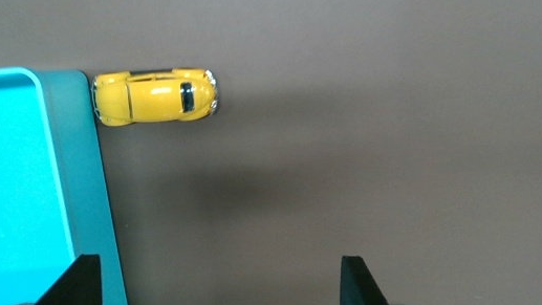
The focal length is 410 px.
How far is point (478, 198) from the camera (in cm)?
39.6
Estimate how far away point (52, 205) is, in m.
0.40
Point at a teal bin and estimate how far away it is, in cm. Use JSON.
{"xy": [8, 195], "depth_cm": 39.6}
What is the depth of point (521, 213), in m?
0.40
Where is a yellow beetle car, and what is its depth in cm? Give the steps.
Pixel: (174, 93)
Endpoints: (94, 100), (217, 92)
Size in pixels = √((217 − 94)² + (100 − 92)²) = 123 px
Physical size ≈ 10.9 cm
Distance from the camera = focal length × physical size ÷ size in pixels = 410 × 10.9 ÷ 123 = 36.3 cm
